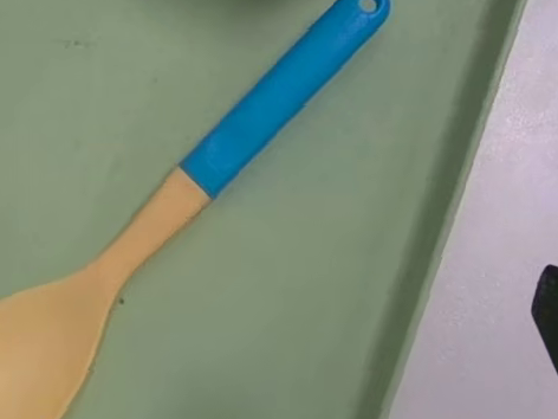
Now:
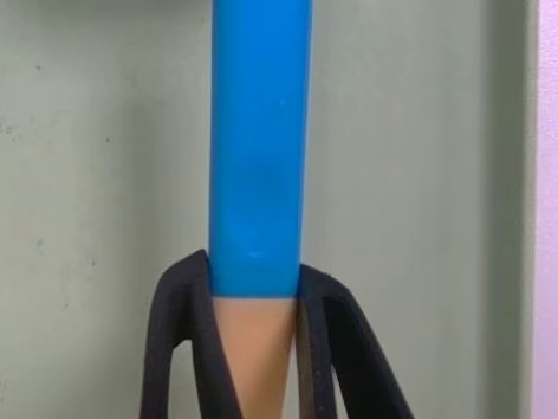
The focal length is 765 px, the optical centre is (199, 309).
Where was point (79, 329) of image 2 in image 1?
[85, 211]
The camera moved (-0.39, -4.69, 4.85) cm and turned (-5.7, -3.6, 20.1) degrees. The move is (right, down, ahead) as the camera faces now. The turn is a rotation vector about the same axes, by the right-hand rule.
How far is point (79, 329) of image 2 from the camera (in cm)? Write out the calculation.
Same point in image 1: (85, 211)
Lens distortion: small
With the camera's turn undone = (85, 211) rotated by (5.7, 3.6, -20.1) degrees = (91, 173)
Shift in y = 173 − 329 = -156 px
Pixels from centre = 173 − 309 = -136 px
Depth = (focal length × move down − pixels from centre × move ahead) / shift = (765 × (-4.69) − (-136) × 4.85) / (-156) = (-3587.85 − (-659.6)) / (-156) = -2928.25 / (-156) = 18.8 cm
